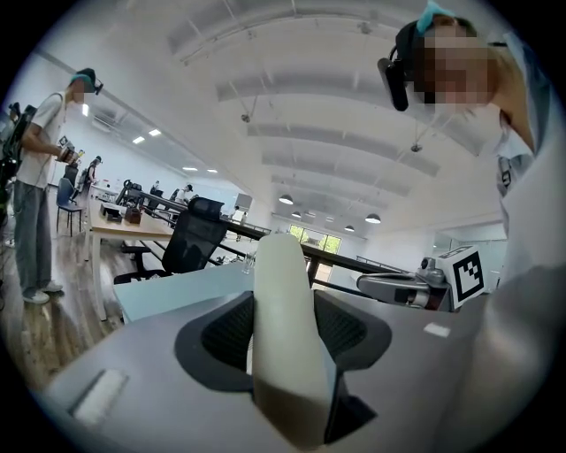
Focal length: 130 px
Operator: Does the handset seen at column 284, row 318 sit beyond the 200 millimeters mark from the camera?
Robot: nope
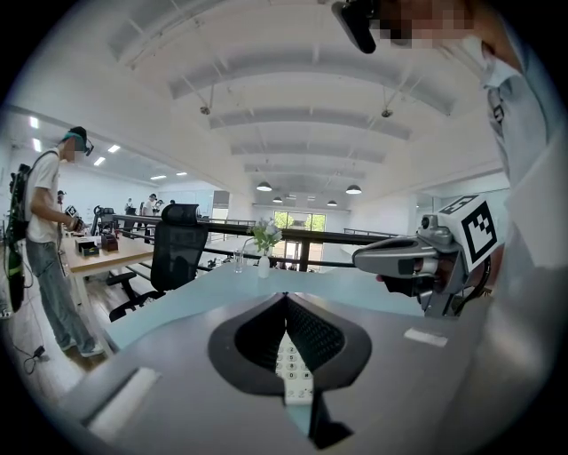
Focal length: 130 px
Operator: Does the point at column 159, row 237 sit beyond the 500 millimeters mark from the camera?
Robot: yep
